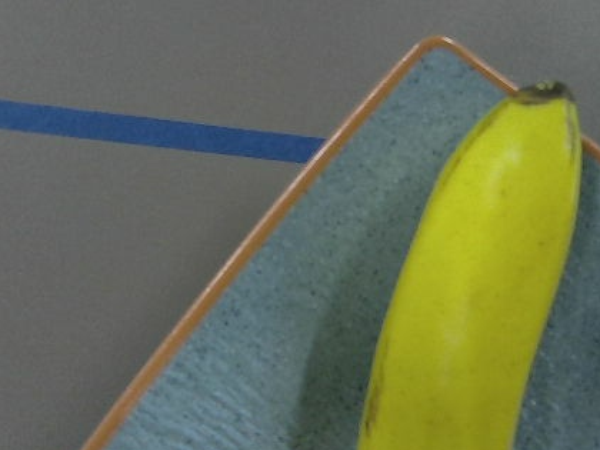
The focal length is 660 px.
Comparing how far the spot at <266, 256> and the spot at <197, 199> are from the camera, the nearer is the spot at <266, 256>.
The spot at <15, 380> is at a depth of 223 mm.
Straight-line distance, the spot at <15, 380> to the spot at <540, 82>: 214 mm.
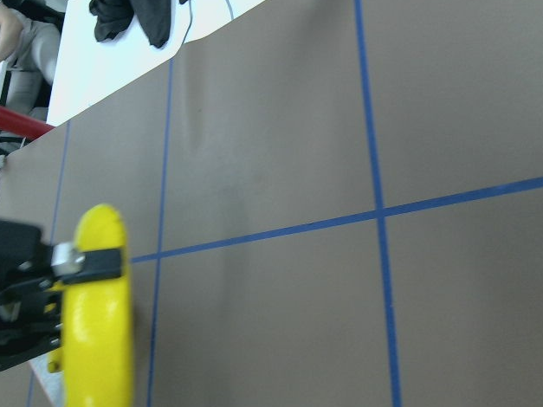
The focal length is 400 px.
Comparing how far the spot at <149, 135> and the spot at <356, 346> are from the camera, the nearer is the spot at <356, 346>.
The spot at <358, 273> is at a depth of 465 mm.
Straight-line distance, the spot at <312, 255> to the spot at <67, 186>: 709 mm.
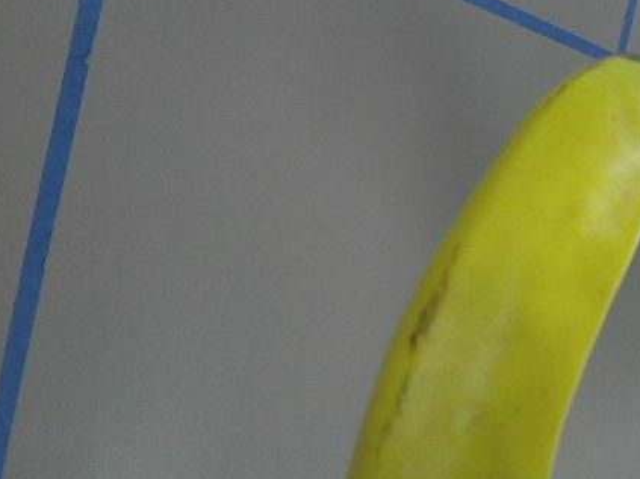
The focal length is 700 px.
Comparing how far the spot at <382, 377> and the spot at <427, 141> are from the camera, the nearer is the spot at <382, 377>.
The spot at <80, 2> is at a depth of 329 mm.
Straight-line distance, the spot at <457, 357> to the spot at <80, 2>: 276 mm.
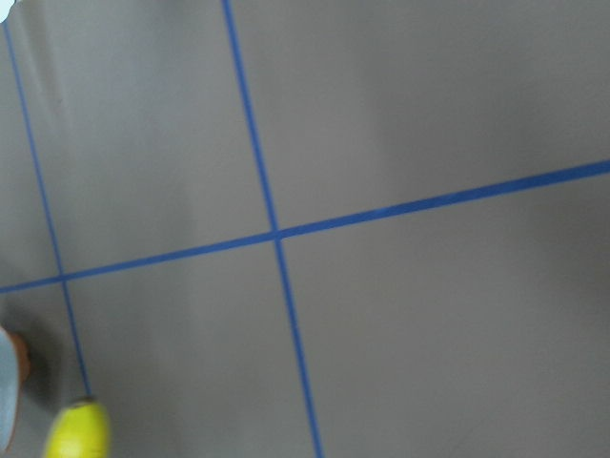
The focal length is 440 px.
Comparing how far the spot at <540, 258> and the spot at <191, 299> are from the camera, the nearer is the spot at <540, 258>.
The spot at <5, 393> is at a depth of 714 mm.
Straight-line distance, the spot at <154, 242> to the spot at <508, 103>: 444 mm.
